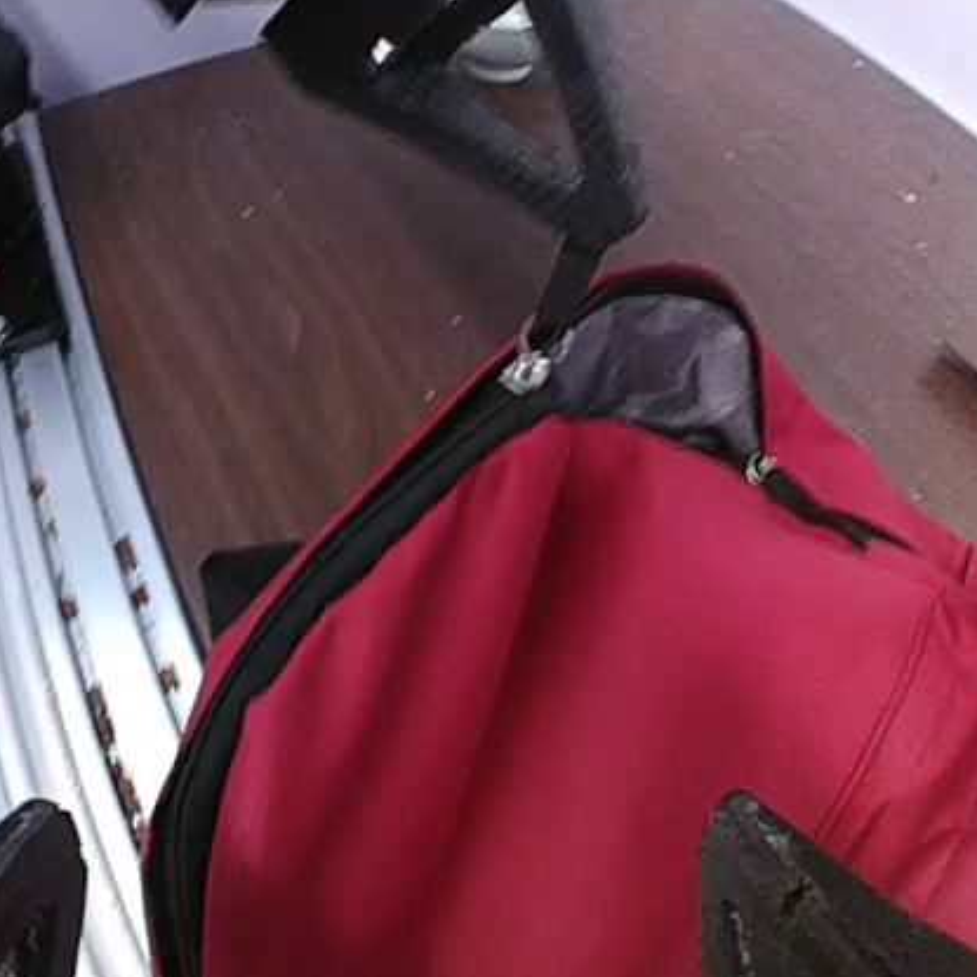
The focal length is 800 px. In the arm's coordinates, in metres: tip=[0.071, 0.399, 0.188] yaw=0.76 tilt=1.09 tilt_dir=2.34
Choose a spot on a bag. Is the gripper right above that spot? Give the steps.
Bag: pixel (632, 594)
Going straight down, the gripper lands at: (401, 919)
Gap right in the image ≈ 0.067 m
Gap up in the image ≈ 0.079 m
Image right, in the arm's axes = (cos(yaw), sin(yaw)) = (cos(0.76), sin(0.76)) = (0.725, 0.689)
Image up, in the arm's axes = (-sin(yaw), cos(yaw)) = (-0.689, 0.725)
Move = gap right × image right + gap up × image up = 0.067 × (0.725, 0.689) + 0.079 × (-0.689, 0.725) = (-0.006, 0.103) m
Goal = tip + move = (0.071, 0.399) + (-0.006, 0.103) = (0.065, 0.502) m
Distance to move = √((-0.006)² + 0.103²) = 0.103 m
Lined up (within 0.02 m)? 0.103 ≥ 0.02, so no
